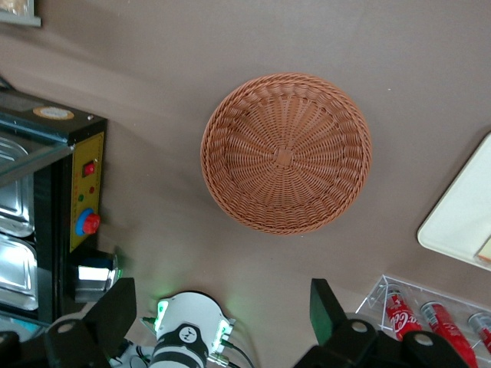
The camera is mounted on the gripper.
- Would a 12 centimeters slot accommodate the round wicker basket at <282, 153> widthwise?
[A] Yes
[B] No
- B
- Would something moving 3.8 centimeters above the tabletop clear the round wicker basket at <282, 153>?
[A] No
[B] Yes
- A
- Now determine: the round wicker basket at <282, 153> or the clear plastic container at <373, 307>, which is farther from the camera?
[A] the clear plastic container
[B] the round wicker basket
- A
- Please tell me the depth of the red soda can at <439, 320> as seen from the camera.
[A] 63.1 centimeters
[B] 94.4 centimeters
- A
